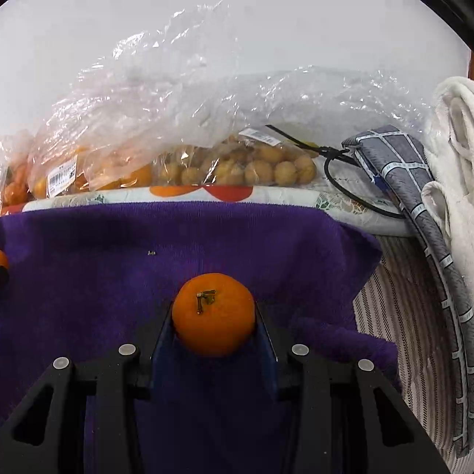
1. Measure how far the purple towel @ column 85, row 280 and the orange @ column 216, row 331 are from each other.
11.7 centimetres
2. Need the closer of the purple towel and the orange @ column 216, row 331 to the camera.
the orange
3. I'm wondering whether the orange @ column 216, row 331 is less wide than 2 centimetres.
no
